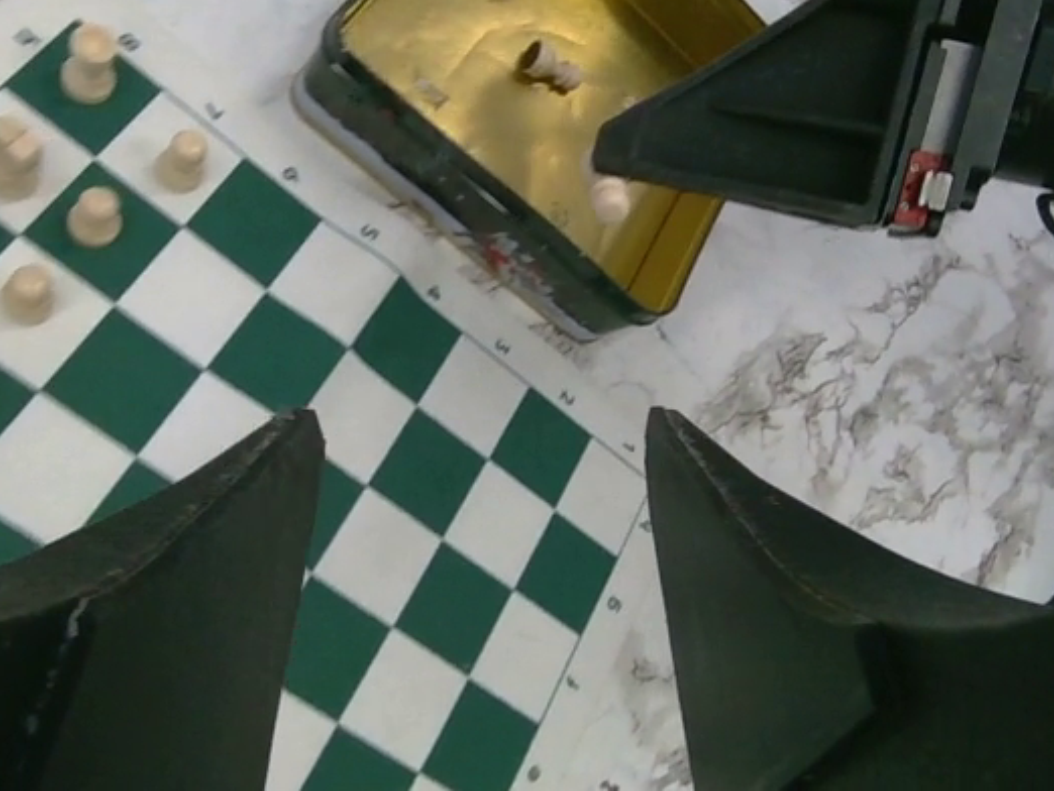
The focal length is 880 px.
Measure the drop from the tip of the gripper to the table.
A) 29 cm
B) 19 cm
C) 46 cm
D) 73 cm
B) 19 cm
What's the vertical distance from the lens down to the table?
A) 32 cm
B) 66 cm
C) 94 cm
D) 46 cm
A) 32 cm
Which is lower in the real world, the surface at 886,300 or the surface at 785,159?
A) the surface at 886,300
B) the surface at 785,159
A) the surface at 886,300
